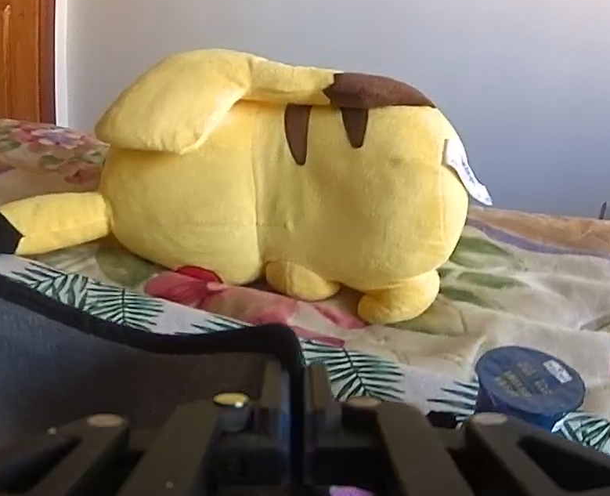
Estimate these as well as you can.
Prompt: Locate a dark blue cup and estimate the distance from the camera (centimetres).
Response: <529, 384>, 30.8 cm

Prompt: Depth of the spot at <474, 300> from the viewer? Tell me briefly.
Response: Estimated at 56.3 cm.

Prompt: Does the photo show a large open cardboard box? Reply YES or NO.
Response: NO

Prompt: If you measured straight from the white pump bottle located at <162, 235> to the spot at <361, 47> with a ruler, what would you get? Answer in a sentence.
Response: I don't see the white pump bottle anywhere in the frame.

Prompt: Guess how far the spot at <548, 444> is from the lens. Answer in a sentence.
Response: The depth is 7.6 cm.

